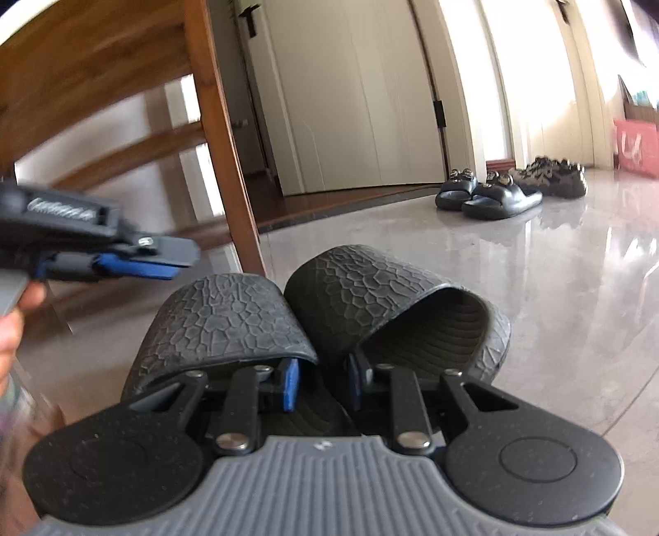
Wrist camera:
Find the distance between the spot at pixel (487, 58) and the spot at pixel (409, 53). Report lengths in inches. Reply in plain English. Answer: 11.0 inches or so.
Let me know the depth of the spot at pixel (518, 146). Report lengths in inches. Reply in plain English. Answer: About 35.0 inches.
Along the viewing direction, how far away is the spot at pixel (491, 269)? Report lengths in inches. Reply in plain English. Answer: 15.7 inches, roughly.
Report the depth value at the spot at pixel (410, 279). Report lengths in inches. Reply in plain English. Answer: The camera is 5.1 inches from the spot at pixel (410, 279).
